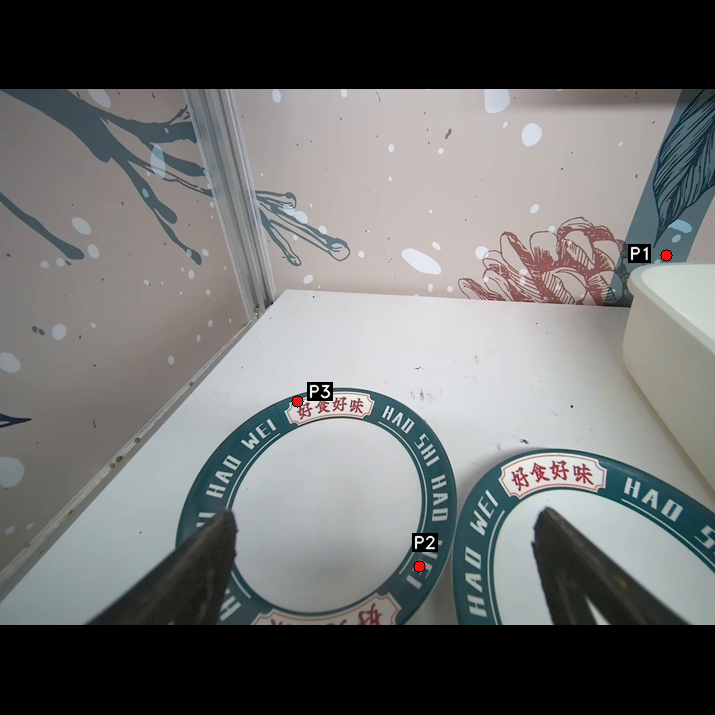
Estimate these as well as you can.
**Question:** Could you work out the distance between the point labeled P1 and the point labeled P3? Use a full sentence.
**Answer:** Taking depth into account, the point labeled P1 and the point labeled P3 are 52.1 centimeters apart.

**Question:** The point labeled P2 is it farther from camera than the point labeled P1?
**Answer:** No.

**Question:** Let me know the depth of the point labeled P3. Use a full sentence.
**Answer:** Measured from the camera, the point labeled P3 is 28.1 centimeters away.

